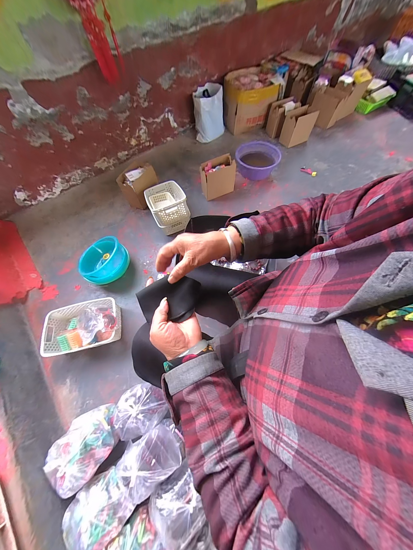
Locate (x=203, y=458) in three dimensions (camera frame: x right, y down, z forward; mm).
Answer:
(-4, 222, 212)

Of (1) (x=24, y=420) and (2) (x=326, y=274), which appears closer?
(2) (x=326, y=274)

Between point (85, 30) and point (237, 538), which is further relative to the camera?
point (85, 30)

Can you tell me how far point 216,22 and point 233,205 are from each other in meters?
1.214

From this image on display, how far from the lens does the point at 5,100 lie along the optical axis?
859mm

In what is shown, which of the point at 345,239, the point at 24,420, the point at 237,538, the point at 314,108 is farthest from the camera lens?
the point at 314,108

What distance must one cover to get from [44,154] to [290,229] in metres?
1.514

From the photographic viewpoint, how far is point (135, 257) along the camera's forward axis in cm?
100.7

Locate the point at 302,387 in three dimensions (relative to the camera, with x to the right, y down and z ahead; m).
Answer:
(0.092, 0.108, 0.168)

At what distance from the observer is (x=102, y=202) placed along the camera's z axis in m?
1.204

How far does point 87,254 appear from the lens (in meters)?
0.866

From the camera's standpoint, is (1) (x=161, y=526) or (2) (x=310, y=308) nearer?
(2) (x=310, y=308)

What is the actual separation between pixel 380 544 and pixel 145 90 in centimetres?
185.4

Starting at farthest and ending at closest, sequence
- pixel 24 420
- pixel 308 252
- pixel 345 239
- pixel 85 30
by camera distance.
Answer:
pixel 85 30
pixel 24 420
pixel 308 252
pixel 345 239

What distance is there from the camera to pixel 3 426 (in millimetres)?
517

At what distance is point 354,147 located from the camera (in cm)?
136.1

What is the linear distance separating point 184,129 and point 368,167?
57.19 inches

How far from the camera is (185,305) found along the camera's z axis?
316 mm

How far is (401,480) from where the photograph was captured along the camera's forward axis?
0.102 metres

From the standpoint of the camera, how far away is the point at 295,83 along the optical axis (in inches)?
56.14

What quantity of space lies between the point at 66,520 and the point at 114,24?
2171 mm

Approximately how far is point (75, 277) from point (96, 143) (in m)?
0.951

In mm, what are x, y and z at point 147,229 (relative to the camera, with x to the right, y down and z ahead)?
(-367, -285, 1091)
